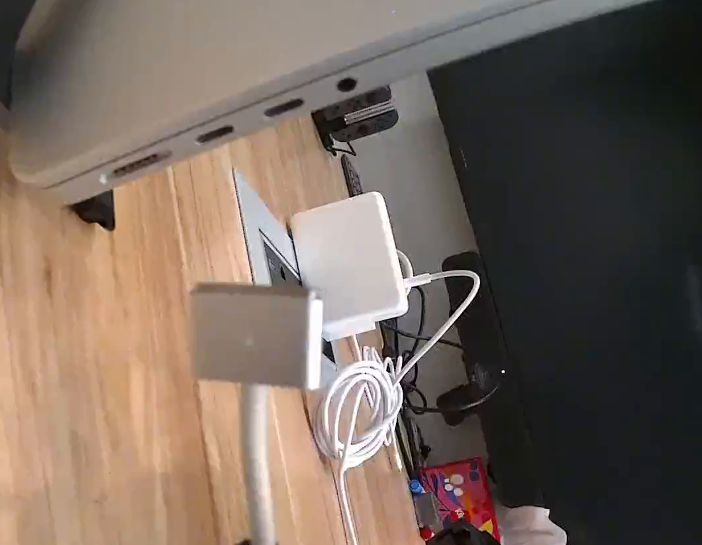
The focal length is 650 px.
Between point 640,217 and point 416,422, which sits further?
point 416,422

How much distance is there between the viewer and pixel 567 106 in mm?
1258

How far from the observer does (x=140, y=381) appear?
0.635 ft

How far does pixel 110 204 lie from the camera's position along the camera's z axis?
0.186 metres

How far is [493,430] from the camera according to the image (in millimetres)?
1128

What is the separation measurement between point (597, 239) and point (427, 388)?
1.335 ft

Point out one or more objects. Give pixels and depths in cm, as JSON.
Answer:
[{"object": "flat silver connector", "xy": [257, 346], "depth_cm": 10.0}]

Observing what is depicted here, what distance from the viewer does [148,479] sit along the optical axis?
0.585ft

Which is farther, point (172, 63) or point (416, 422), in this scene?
point (416, 422)

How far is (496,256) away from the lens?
1218 millimetres

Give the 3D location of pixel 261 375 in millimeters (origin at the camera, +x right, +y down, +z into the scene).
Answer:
(-14, 16, 100)

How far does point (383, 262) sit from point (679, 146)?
3.067ft

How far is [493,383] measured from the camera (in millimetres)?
1137

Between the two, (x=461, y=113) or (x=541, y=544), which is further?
(x=461, y=113)

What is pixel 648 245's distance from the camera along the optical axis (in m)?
1.163

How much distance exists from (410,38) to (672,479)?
3.766 feet

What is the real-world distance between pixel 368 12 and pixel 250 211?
28.6 centimetres

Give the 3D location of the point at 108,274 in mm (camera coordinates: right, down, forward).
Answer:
(-73, -1, 192)
